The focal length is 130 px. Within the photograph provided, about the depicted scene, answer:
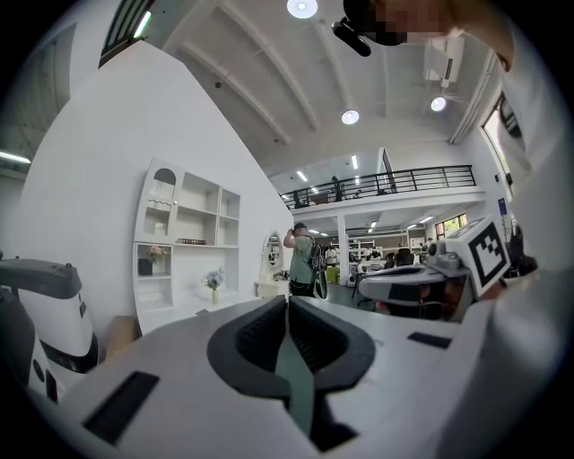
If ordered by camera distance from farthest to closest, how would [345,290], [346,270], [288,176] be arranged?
[288,176], [346,270], [345,290]

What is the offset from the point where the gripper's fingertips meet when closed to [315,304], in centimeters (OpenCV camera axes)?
(1.3, 0.1, -2.1)

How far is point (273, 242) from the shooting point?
2.511 metres

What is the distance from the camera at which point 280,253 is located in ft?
8.592

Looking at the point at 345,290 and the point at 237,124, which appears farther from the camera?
the point at 237,124

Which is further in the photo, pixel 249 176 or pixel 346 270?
pixel 346 270

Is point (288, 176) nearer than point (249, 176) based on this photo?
No

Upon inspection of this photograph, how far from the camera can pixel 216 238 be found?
1.238 m

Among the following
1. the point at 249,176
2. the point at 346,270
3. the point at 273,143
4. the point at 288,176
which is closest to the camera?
the point at 249,176

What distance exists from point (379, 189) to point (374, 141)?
6.341 feet

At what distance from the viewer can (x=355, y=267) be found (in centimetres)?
321.0

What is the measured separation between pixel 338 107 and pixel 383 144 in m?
2.152

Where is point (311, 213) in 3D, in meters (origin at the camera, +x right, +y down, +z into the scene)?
(0.948, -0.577, 5.008)

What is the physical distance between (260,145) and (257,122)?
116.2 cm

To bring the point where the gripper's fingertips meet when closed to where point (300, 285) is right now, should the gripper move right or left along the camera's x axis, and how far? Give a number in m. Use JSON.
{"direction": "right", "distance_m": 0.199}

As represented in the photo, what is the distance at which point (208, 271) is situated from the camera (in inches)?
53.02

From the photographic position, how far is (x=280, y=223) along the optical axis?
2.754 metres

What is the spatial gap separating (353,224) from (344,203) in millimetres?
1554

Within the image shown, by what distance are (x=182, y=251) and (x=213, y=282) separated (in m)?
0.491

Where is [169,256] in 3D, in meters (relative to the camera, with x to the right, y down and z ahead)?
(-0.934, 0.221, 0.873)

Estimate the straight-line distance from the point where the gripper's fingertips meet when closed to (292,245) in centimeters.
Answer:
188.5

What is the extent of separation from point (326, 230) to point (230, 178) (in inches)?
208.18

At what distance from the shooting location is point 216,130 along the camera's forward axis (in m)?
1.509

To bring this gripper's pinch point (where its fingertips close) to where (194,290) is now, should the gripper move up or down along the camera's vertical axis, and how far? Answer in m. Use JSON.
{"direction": "down", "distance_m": 0.573}

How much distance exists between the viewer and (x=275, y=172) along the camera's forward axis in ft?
18.375

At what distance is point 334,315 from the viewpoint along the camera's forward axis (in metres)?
0.069

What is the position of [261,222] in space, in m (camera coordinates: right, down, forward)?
(-0.414, -0.107, 2.231)
